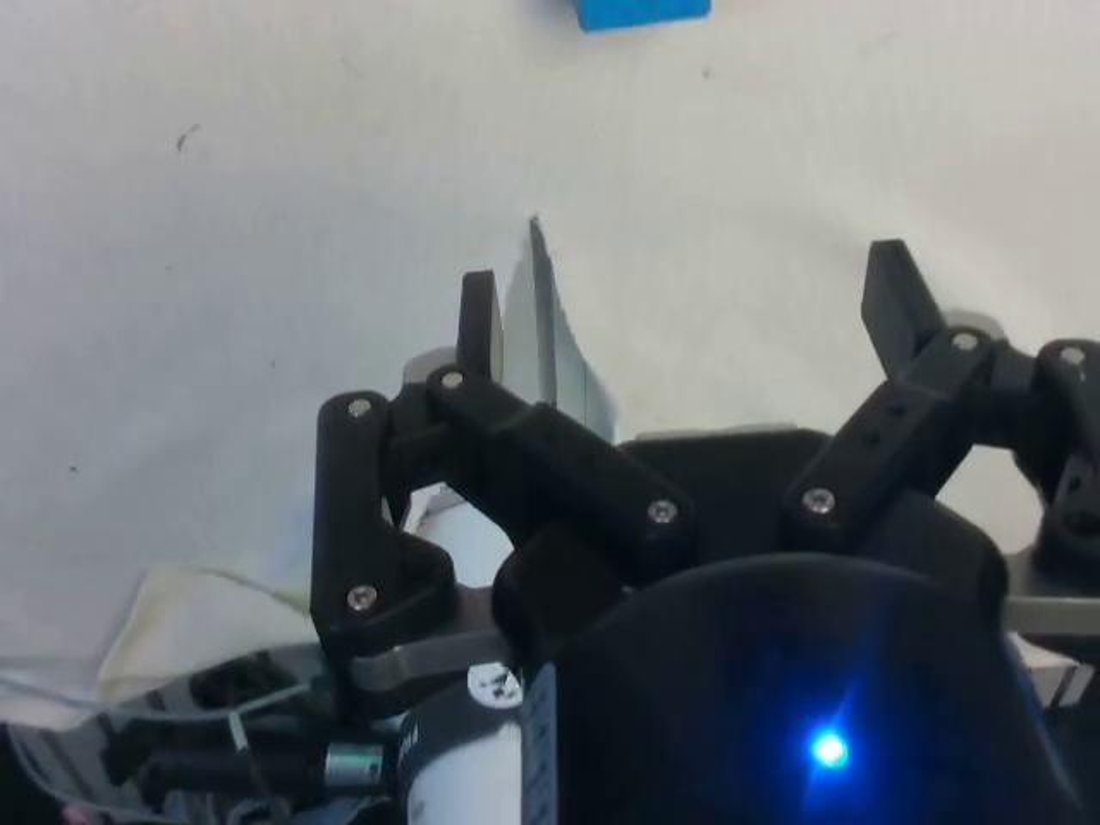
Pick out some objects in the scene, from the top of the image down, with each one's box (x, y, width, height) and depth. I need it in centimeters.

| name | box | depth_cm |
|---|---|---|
| white cloth | [0, 0, 1100, 693] | 48.0 |
| white cloth | [0, 565, 316, 164] | 64.9 |

